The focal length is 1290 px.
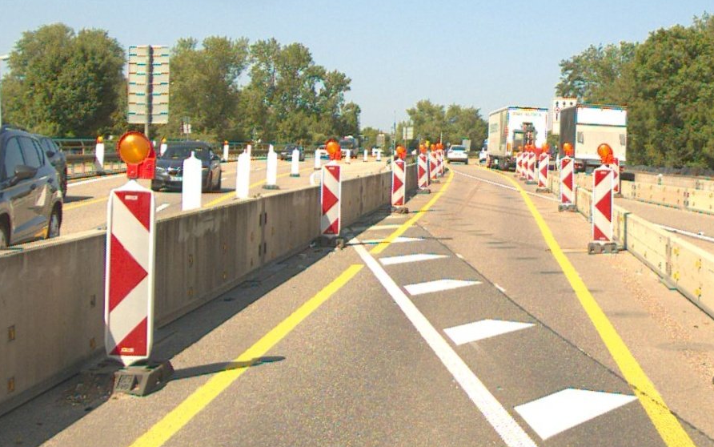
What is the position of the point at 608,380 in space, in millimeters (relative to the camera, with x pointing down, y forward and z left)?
(1031, 8885, -1737)

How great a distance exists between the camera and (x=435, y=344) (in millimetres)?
10289

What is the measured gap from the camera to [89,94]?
241 ft

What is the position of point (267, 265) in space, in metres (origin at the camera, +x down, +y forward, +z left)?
(0.48, 15.74, 1.06)

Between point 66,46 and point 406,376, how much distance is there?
69.2 m

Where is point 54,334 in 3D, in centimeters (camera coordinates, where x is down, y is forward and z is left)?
(64, 816, 185)

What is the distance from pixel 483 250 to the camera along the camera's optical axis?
19962mm

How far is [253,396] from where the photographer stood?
8157 millimetres

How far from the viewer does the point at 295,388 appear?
8454mm

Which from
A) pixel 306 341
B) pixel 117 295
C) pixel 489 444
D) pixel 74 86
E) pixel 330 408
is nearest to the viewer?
pixel 489 444

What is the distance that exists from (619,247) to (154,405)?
42.3 feet

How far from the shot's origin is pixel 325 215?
19.7m

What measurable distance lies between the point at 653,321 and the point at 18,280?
6.06 meters

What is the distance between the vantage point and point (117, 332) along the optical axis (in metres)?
8.46

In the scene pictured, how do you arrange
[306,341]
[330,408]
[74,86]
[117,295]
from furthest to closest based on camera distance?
[74,86] → [306,341] → [117,295] → [330,408]

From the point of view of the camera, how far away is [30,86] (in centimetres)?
7405

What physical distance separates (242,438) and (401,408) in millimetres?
1270

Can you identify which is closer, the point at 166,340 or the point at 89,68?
the point at 166,340

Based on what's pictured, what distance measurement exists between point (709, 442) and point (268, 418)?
2.54 meters

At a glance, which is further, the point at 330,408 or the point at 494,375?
the point at 494,375

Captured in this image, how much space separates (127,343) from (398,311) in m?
4.21

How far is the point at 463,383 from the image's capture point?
8587mm
